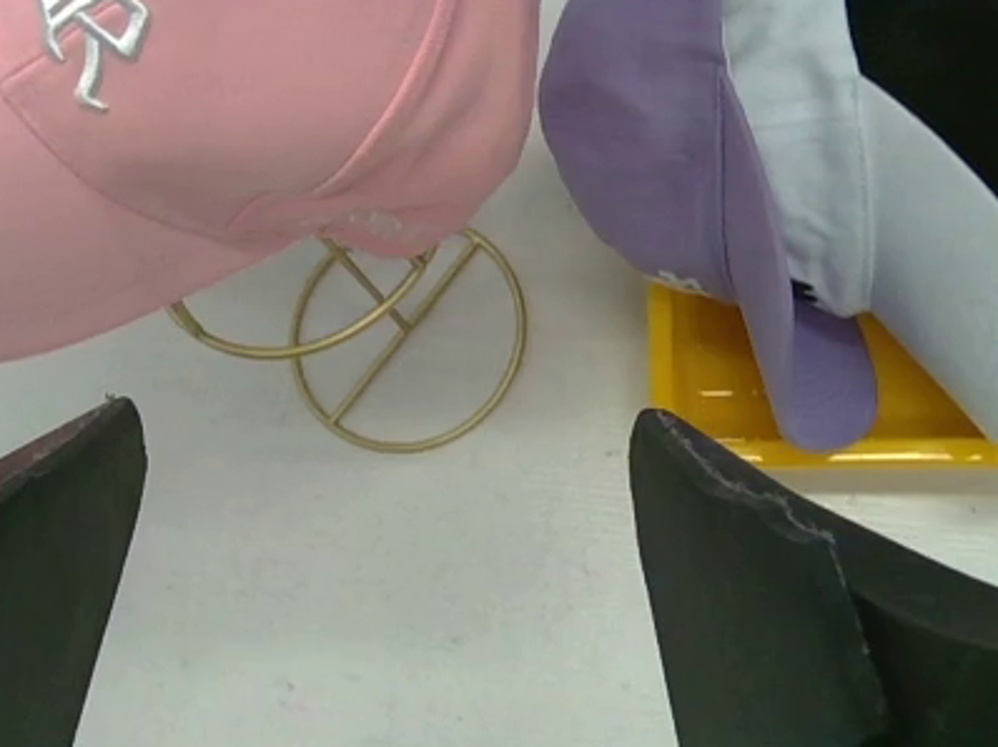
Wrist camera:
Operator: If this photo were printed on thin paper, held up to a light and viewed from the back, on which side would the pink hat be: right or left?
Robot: right
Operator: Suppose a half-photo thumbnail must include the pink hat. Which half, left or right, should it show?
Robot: left
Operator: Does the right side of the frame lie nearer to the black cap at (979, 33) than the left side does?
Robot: yes
